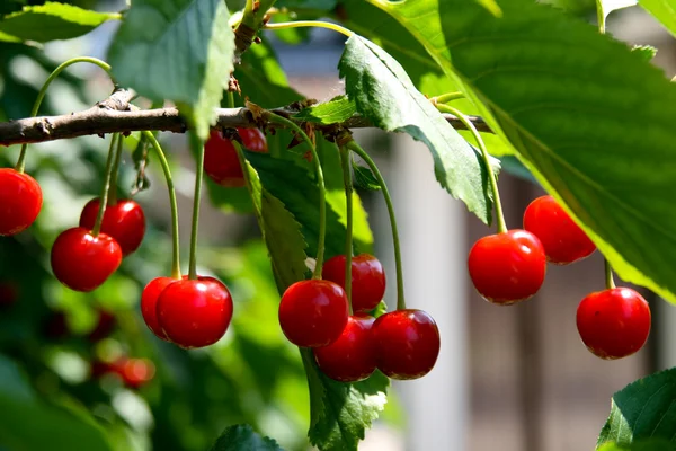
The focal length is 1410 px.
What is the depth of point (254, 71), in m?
0.501
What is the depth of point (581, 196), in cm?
34.0
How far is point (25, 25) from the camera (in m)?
0.448
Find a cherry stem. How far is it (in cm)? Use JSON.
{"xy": [393, 219], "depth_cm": 41.4}
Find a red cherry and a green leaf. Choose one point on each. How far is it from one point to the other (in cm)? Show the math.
Red cherry: at (507, 266), depth ≈ 38.3 cm
Green leaf: at (414, 120), depth ≈ 35.2 cm
Difference in the image plane ≈ 4.6 cm
Depth difference = 38.3 - 35.2 = 3.1 cm
Distance = √(difference in the image plane² + depth difference²) = √(4.6² + 3.1²) = 5.5 cm
